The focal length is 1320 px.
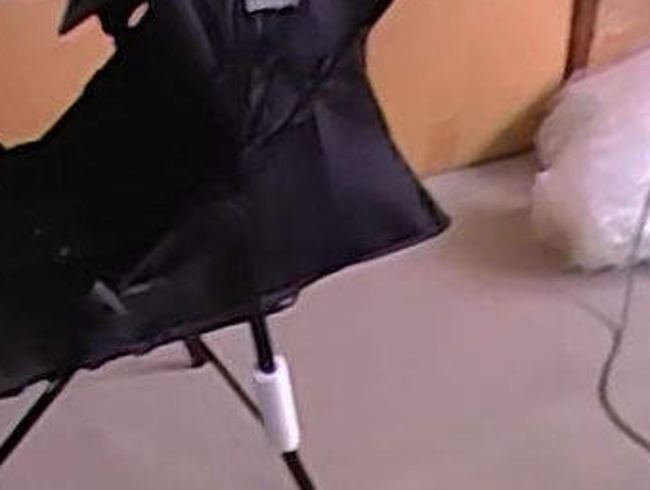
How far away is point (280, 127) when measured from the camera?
114.7 cm

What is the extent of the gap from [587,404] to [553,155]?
33.5 cm

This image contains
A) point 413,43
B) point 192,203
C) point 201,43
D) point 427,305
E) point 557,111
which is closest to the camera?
point 201,43

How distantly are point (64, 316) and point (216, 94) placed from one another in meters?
0.238

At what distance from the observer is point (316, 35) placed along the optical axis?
43.93 inches

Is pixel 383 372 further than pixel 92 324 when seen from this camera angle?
Yes

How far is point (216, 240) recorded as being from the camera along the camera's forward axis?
117.8 centimetres

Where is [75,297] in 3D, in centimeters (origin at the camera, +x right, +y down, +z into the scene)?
(-21.8, 4.6, 115.3)

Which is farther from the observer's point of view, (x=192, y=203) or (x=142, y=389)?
(x=142, y=389)

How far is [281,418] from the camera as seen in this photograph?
133.5 centimetres

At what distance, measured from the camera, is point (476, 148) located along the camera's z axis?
1776 mm

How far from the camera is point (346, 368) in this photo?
148.7cm

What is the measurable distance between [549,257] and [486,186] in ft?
0.402

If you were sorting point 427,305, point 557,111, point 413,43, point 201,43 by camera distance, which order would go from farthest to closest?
point 557,111 > point 427,305 > point 413,43 > point 201,43

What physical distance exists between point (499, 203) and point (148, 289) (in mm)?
635

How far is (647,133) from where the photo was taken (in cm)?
170.2

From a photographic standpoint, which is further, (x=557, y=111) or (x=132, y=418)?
(x=557, y=111)

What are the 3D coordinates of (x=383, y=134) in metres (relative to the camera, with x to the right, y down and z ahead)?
(0.052, -0.099, 1.196)

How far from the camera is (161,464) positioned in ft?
4.800

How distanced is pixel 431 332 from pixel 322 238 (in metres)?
0.378

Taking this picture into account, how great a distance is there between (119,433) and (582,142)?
69.6cm

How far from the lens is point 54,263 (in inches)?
47.19

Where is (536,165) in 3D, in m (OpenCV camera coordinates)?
(0.273, -0.102, 1.722)
